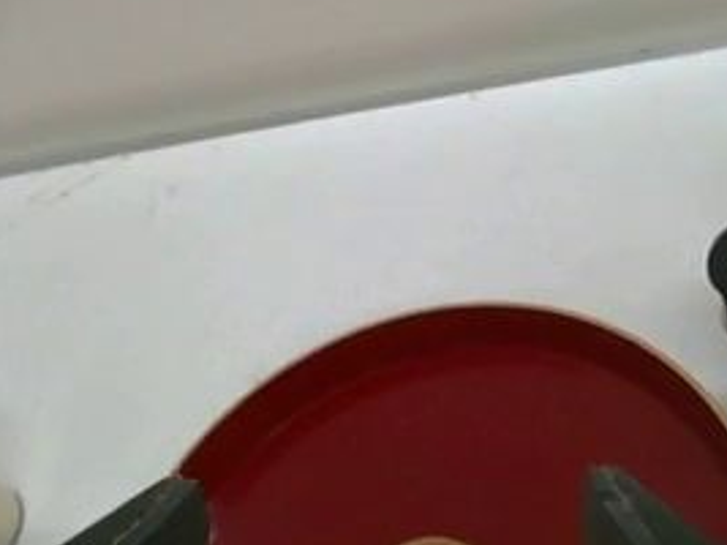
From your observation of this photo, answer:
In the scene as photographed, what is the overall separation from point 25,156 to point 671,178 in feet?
1.785

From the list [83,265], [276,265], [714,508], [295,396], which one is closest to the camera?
[714,508]

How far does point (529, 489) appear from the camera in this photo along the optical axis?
1.530 feet

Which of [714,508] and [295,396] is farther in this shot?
[295,396]

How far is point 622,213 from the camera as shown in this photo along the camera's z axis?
1.829 feet

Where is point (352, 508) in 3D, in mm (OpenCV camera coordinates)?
(-5, 111, 499)

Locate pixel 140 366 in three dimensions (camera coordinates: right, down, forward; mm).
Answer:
(-130, 56, 634)

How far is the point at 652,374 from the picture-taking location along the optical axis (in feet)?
1.521

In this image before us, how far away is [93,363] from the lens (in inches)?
25.75

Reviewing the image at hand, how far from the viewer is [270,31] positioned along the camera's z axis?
0.726 meters

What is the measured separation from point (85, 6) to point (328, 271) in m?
0.273

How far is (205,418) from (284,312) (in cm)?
7.6

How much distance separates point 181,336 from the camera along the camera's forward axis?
63.6 cm

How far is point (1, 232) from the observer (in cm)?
79.3

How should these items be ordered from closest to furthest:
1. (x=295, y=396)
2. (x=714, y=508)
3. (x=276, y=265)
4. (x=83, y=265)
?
(x=714, y=508) < (x=295, y=396) < (x=276, y=265) < (x=83, y=265)

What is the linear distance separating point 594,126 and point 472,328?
159mm

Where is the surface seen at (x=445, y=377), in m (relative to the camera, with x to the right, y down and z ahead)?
(0.041, 0.052, 0.528)

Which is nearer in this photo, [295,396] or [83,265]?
[295,396]

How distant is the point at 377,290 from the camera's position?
595 millimetres

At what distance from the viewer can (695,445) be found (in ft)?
1.462

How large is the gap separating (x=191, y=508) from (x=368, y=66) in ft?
2.016

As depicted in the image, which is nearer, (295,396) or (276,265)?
(295,396)

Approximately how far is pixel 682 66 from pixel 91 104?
43.9cm
